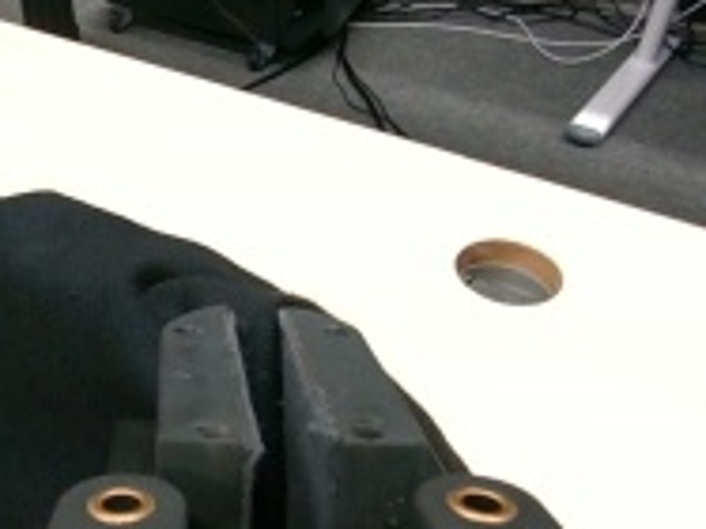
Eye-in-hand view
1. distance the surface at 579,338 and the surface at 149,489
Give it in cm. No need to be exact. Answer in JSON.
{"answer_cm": 33}
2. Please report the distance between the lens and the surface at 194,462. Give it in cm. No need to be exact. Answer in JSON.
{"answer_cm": 8}
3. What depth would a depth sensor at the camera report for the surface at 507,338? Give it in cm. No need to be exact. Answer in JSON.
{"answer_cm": 38}
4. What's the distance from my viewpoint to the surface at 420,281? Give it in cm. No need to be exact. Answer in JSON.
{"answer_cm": 40}
